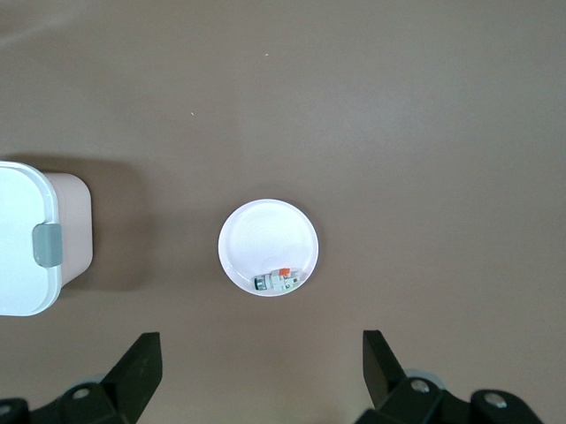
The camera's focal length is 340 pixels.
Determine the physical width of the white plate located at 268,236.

About 18.3 cm, judging by the image.

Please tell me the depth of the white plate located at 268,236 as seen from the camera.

The depth is 63.8 cm.

